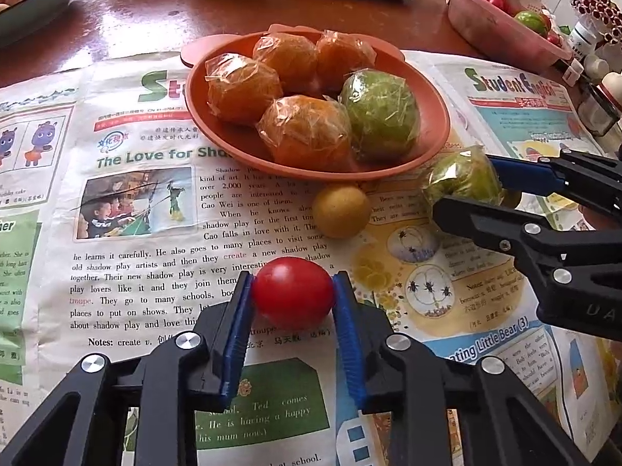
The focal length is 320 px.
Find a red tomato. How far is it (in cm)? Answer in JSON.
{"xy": [292, 292], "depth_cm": 10.7}
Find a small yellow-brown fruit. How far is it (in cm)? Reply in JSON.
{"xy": [341, 209], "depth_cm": 13.3}
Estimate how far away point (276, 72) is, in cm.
16.2
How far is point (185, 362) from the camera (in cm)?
7.0
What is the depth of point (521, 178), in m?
0.15
